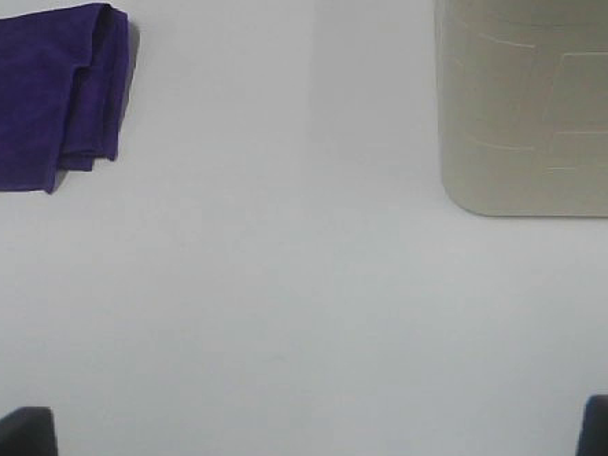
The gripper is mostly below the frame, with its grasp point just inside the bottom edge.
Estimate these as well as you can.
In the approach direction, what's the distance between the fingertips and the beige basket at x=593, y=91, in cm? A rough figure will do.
Approximately 23 cm.

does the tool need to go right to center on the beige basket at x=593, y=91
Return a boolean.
True

